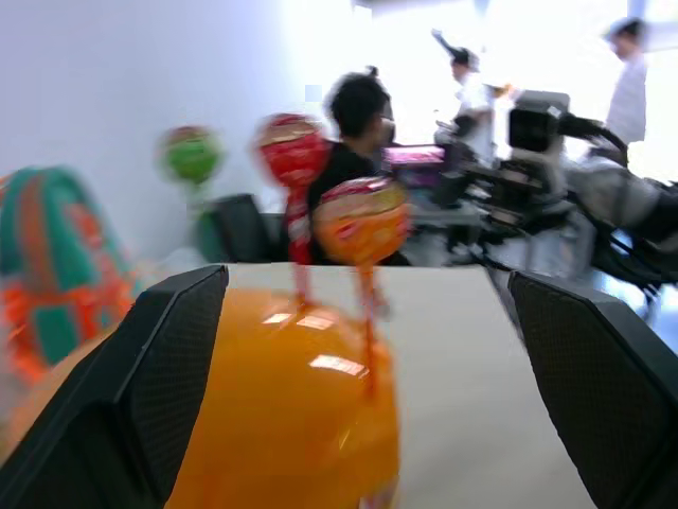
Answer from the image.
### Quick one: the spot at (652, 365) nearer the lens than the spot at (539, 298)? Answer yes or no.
yes

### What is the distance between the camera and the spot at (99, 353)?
roughly 2.4in

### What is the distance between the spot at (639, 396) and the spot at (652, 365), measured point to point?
roughly 0.2in

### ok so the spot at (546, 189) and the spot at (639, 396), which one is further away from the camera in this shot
the spot at (546, 189)

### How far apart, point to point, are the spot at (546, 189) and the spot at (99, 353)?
roughly 15.6in

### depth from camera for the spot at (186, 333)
roughly 3.0in

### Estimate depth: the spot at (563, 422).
roughly 3.1in

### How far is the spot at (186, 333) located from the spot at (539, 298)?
roughly 2.8in

